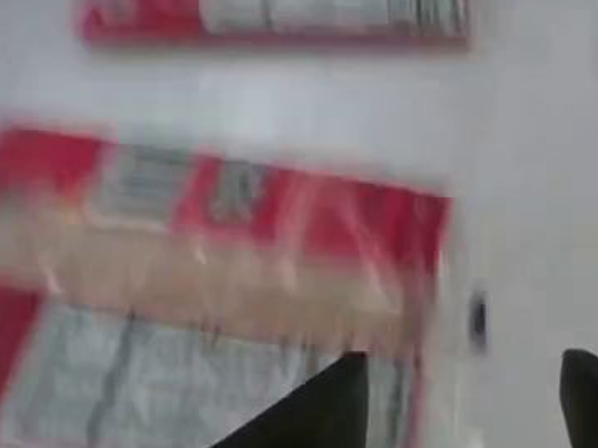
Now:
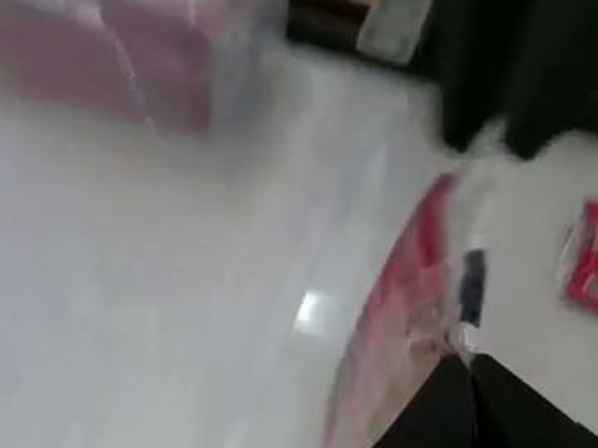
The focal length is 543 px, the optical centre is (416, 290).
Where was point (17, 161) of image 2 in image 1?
out of view
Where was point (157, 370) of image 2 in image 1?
out of view
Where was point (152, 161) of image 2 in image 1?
out of view
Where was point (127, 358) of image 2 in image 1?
out of view
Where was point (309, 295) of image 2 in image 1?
out of view
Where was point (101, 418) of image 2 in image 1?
out of view
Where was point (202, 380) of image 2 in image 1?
out of view
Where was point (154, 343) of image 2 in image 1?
out of view
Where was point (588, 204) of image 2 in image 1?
out of view
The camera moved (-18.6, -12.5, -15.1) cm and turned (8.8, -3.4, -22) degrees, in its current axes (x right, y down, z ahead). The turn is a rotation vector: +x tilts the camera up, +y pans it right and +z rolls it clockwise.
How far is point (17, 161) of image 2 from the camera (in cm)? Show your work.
In image 1: out of view, so can't triangulate
Estimated depth ≈ 35.9 cm
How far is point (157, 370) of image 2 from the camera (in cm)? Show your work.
In image 1: out of view, so can't triangulate
Estimated depth ≈ 30.7 cm
